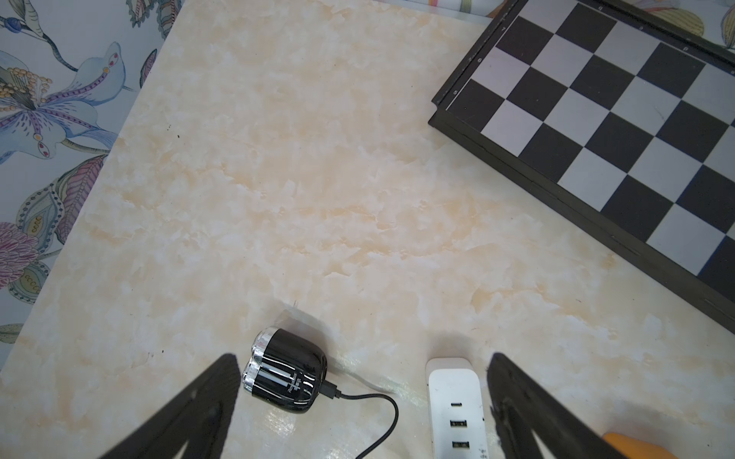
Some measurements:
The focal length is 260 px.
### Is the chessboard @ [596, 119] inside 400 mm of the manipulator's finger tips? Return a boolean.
true

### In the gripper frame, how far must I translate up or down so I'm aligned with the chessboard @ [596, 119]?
up 64 mm

